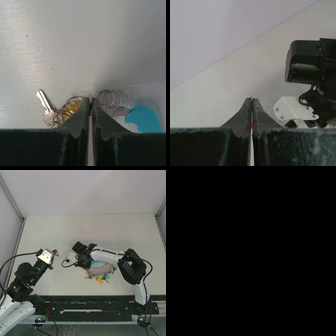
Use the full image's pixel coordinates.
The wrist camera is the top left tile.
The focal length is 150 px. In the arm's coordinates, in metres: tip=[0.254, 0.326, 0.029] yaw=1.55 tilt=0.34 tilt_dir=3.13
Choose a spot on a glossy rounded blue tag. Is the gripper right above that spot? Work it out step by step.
Glossy rounded blue tag: at (144, 118)
Where the gripper would land: (90, 89)
Gap right in the picture: about 0.065 m
Gap up in the picture: about -0.037 m
Picture right, in the arm's axes = (cos(yaw), sin(yaw)) = (cos(1.55), sin(1.55)) = (0.021, 1.000)
Picture up, in the arm's axes = (-sin(yaw), cos(yaw)) = (-1.000, 0.021)
Move = gap right * picture right + gap up * picture up = 0.065 * (0.021, 1.000) + (-0.037) * (-1.000, 0.021) = (0.038, 0.064) m
Target = tip + move = (0.254, 0.326) + (0.038, 0.064) = (0.292, 0.390) m
Length of the move = sqrt(0.038^2 + 0.064^2) = 0.074 m
Lined up (within 0.02 m)? 0.074 >= 0.02, so no
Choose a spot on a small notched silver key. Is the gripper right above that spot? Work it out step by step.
Small notched silver key: at (44, 103)
Where the gripper would land: (90, 89)
Gap right in the picture: about -0.054 m
Gap up in the picture: about -0.019 m
Picture right, in the arm's axes = (cos(yaw), sin(yaw)) = (cos(1.55), sin(1.55)) = (0.021, 1.000)
Picture up, in the arm's axes = (-sin(yaw), cos(yaw)) = (-1.000, 0.021)
Move = gap right * picture right + gap up * picture up = -0.054 * (0.021, 1.000) + (-0.019) * (-1.000, 0.021) = (0.018, -0.054) m
Target = tip + move = (0.254, 0.326) + (0.018, -0.054) = (0.272, 0.272) m
Length of the move = sqrt(0.018^2 + (-0.054)^2) = 0.057 m
Lined up (within 0.02 m)? 0.057 >= 0.02, so no
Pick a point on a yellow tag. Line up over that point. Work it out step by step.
Yellow tag: at (67, 110)
Where the gripper would land: (90, 89)
Gap right in the picture: about -0.028 m
Gap up in the picture: about -0.028 m
Picture right, in the arm's axes = (cos(yaw), sin(yaw)) = (cos(1.55), sin(1.55)) = (0.021, 1.000)
Picture up, in the arm's axes = (-sin(yaw), cos(yaw)) = (-1.000, 0.021)
Move = gap right * picture right + gap up * picture up = -0.028 * (0.021, 1.000) + (-0.028) * (-1.000, 0.021) = (0.027, -0.029) m
Target = tip + move = (0.254, 0.326) + (0.027, -0.029) = (0.281, 0.297) m
Length of the move = sqrt(0.027^2 + (-0.029)^2) = 0.040 m
Lined up before moving (within 0.02 m)? 0.040 >= 0.02, so no
